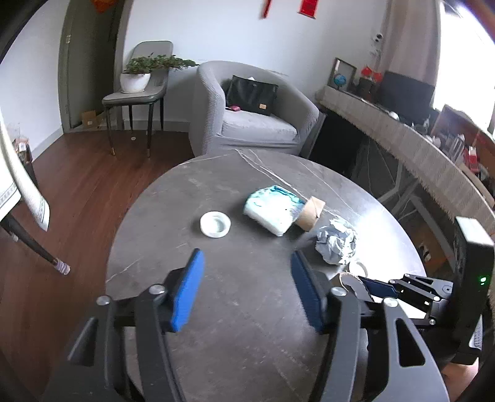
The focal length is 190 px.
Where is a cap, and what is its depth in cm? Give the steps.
Location: (215, 224)
Opposite edges: (200, 224), (230, 224)
Size in the image = 230 - 200 = 30 px
Actual size ≈ 3.4 cm
Distance = focal length · actual size / size in the image = 190 · 3.4 / 30 = 21.5 cm
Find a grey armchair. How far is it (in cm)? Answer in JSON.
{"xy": [247, 117], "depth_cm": 99.7}
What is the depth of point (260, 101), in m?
1.11
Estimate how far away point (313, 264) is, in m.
0.20
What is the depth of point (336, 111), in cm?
120.4
